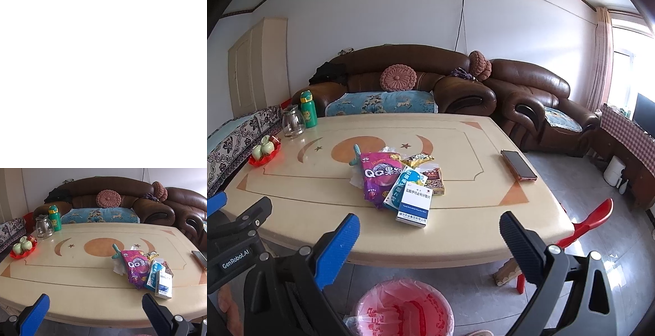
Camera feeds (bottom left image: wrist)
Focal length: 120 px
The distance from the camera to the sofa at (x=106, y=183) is 63 in.
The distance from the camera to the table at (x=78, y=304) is 13 in.
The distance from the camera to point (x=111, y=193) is 61 in.
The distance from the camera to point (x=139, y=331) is 24 in.
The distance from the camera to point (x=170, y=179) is 62 in.
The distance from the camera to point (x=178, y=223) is 49 in.
